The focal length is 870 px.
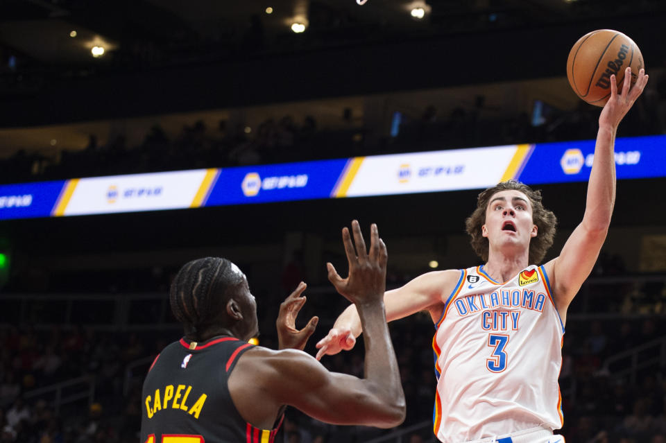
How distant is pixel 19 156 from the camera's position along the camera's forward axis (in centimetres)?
2125

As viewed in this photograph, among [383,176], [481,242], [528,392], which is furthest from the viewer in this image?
[383,176]

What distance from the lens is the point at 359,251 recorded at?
2.78 m

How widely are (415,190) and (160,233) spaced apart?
8577mm

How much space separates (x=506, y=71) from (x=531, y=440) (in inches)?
601

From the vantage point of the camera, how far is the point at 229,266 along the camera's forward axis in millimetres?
2969

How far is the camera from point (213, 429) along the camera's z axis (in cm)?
273

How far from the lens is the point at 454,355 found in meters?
4.07

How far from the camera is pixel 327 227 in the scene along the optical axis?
1966cm

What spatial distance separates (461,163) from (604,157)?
11226 mm

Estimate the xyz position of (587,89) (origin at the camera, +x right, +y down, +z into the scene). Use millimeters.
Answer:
(1286, -670, 4418)

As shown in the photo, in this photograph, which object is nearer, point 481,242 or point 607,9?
point 481,242

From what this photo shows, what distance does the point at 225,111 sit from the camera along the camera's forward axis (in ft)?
75.9

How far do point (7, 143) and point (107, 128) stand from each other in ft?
11.4

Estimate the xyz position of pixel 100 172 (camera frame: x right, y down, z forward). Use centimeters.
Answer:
(-486, -102, 1830)

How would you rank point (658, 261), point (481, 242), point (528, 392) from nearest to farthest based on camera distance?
point (528, 392)
point (481, 242)
point (658, 261)

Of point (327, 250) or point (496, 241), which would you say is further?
point (327, 250)

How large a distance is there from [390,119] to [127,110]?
6.68 metres

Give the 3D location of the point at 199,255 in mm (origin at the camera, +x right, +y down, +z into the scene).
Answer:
(-3582, 912, 23422)

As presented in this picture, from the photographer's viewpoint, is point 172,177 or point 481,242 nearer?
point 481,242

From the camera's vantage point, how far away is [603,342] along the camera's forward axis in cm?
1379

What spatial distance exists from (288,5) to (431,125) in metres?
7.95

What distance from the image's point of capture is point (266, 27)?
24.1 meters
